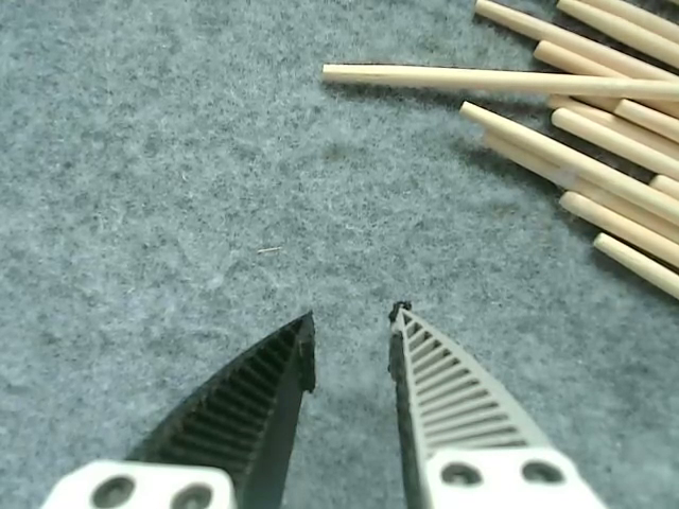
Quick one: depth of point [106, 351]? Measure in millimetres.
144 millimetres
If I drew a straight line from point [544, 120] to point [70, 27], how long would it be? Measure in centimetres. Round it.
16 centimetres
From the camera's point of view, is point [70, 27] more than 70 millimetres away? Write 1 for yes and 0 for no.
1
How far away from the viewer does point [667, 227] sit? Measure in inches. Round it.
5 inches
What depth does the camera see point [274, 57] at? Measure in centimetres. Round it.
16 centimetres
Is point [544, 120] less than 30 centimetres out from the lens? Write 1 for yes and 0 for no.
1
